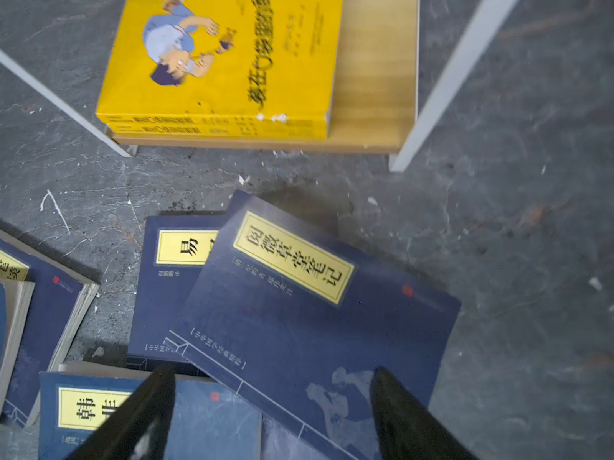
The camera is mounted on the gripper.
Q1. Which is farther from the tips of the gripper's fingers, the blue book at pixel (301, 312) or the yellow book at pixel (220, 68)?
A1. The yellow book

Q2. Considering only the image's vertical axis, to reach the blue book at pixel (301, 312), which way does the cartoon boy need to move?
A2. Down

Q3. Is the hand placed to the left of the cartoon boy?
A3. No

